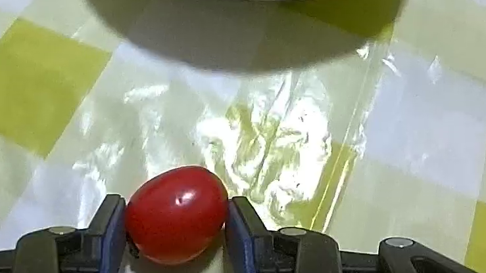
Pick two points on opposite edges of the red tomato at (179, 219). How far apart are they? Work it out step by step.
Real size ≈ 2.7 cm
Opposite edges: (157, 175), (198, 256)
Size in pixels = √((198 − 157)² + (256 − 175)²) = 91 px
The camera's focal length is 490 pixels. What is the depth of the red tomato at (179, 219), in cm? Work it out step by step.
Depth = focal length × real size / size in pixels = 490 × 2.7 / 91 = 14.5 cm
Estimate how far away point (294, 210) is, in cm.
17.6
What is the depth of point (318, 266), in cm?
8.2
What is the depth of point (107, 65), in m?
0.213
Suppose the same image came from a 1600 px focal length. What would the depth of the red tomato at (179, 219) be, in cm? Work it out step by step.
Depth = focal length × real size / size in pixels = 1600 × 2.7 / 91 = 47.5 cm
